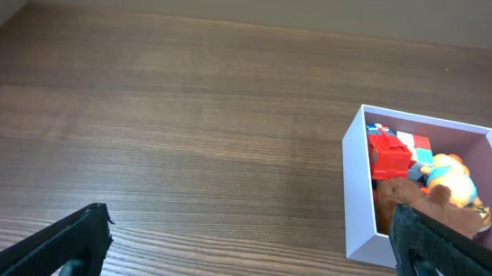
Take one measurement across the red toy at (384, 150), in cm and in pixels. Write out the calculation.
Physical size ~ 4.7 cm
Endpoints: (370, 152), (407, 149)
Size in the image = sqrt((407 - 370)**2 + (152 - 149)**2) = 37 px
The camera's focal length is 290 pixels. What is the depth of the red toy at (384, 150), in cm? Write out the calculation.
Distance = focal length * physical size / size in the image = 290 * 4.7 / 37 = 36.8 cm
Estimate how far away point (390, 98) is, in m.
0.57
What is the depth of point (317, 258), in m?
0.37
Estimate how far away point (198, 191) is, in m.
0.42
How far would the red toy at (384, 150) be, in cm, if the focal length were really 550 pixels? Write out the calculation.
Distance = focal length * physical size / size in the image = 550 * 4.7 / 37 = 69.9 cm
